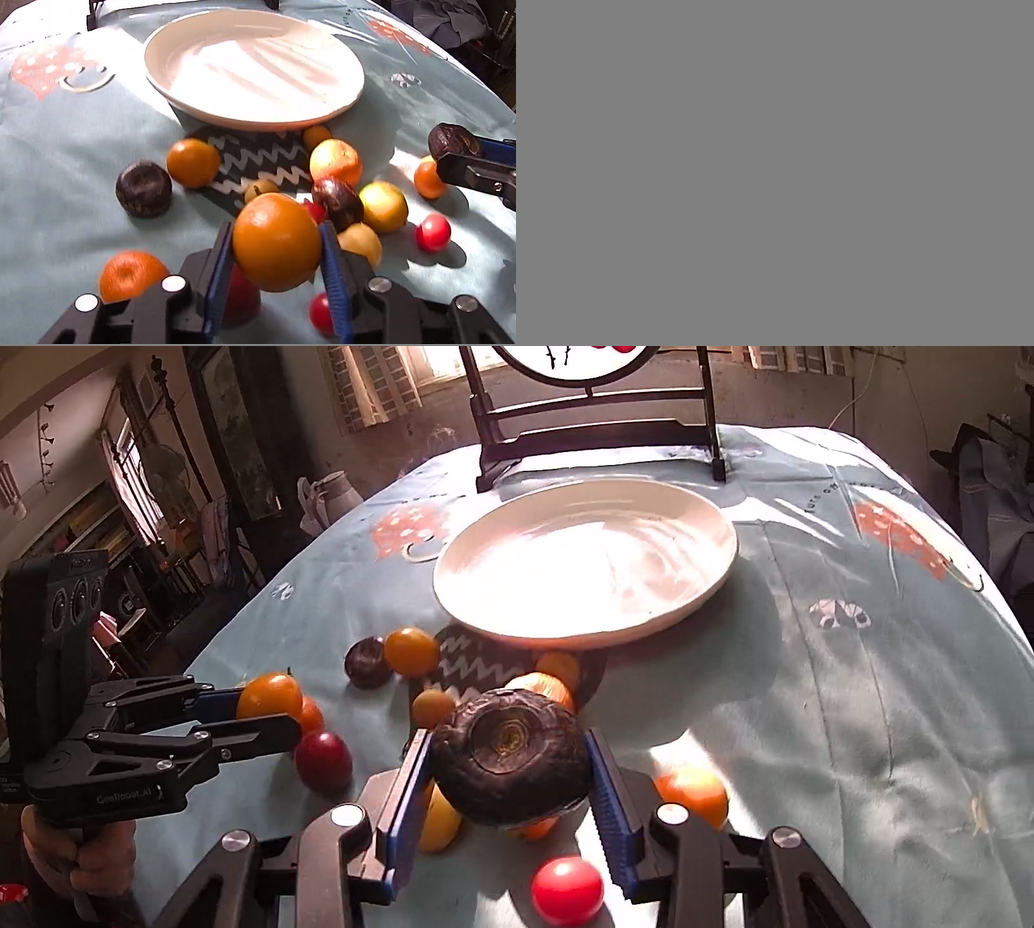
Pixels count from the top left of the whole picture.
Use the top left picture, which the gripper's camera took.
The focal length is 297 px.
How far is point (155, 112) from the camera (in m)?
0.276
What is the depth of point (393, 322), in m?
0.062
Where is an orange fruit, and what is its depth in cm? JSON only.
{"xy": [277, 241], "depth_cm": 10.0}
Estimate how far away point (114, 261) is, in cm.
14.2
